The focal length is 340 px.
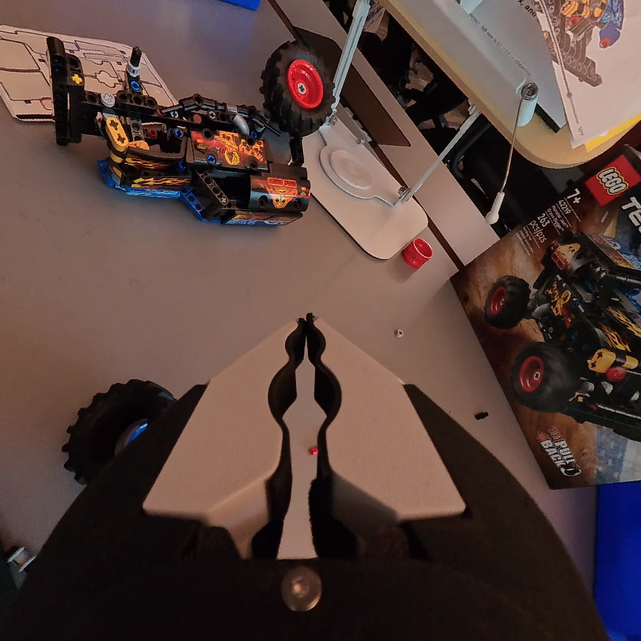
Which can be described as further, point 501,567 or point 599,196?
point 599,196

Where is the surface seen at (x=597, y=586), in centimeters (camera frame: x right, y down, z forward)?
(25.3, 24.5, 29.9)

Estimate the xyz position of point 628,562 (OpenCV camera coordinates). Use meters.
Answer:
(0.275, 0.219, 0.297)

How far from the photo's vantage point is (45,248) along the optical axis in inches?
8.56

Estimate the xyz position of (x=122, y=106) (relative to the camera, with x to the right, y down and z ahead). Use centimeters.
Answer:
(-12.4, -13.1, 21.9)

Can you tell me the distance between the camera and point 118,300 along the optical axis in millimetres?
224

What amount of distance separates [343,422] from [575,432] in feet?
1.154

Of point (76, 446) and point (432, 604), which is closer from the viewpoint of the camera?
point (432, 604)

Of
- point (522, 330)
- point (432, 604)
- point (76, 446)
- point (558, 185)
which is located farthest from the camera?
point (558, 185)

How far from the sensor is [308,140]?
1.449 feet

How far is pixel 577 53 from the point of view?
9.34 inches

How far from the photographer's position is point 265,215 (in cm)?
29.1

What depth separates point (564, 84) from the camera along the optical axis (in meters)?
0.236

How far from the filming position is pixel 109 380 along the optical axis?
7.71 inches

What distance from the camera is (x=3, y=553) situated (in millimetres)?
136

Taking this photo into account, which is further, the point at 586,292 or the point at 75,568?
the point at 586,292

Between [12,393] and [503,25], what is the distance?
42.7 centimetres

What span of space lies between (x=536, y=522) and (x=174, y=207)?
0.309 meters

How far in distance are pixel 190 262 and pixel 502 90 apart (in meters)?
0.278

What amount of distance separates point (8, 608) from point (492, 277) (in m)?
0.460

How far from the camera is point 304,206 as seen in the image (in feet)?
0.990

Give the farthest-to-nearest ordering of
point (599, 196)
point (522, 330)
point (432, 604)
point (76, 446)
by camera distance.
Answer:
point (522, 330) > point (599, 196) > point (76, 446) > point (432, 604)

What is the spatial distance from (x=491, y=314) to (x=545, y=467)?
0.169 metres
